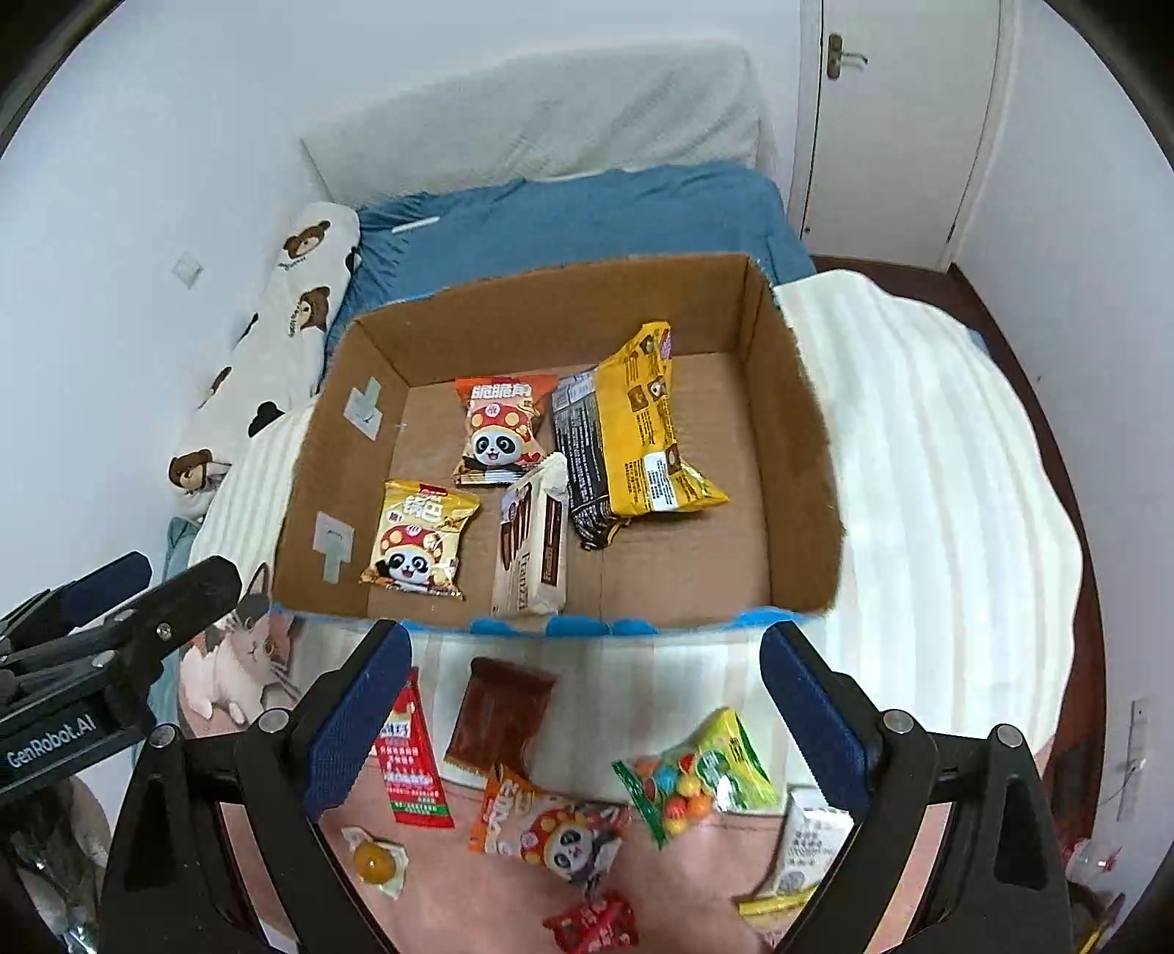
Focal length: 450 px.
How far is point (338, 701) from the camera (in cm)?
7.3
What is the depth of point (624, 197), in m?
1.108
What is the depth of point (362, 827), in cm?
30.9
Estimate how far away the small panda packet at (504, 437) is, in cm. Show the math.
Actual size ≈ 9.7 cm
Edge pixels: (504, 483), (506, 376)
Apparent size = sqrt((506 - 504)^2 + (483 - 376)^2) = 107 px
Distance from the camera = focal length * actual size / apparent size = 450 * 9.7 / 107 = 40.8 cm
